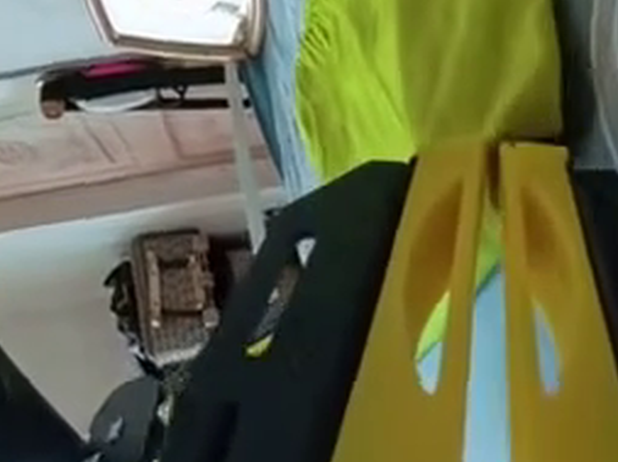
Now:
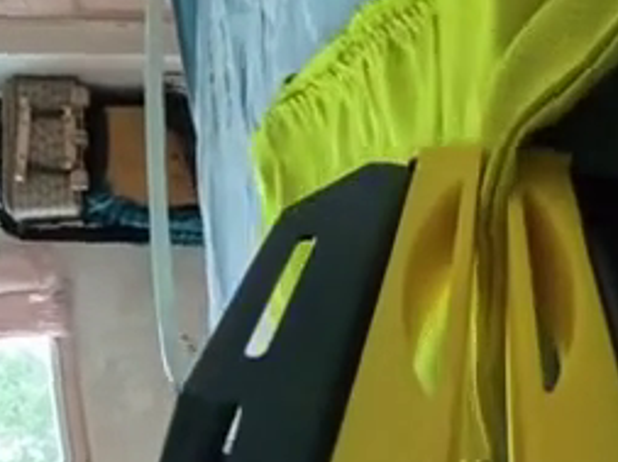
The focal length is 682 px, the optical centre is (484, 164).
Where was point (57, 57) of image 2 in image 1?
[172, 208]
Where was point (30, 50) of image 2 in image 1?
[147, 204]
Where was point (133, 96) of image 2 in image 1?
[244, 236]
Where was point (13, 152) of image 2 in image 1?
[147, 302]
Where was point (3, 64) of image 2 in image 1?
[126, 225]
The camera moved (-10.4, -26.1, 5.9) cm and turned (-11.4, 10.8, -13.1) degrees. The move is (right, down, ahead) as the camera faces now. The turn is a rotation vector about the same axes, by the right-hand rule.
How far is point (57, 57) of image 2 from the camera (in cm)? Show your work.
In image 1: (172, 208)
Lens distortion: too large to triangulate
Depth: about 221.8 cm
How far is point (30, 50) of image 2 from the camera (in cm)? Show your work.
In image 1: (147, 204)
Lens distortion: too large to triangulate
Depth: about 211.9 cm
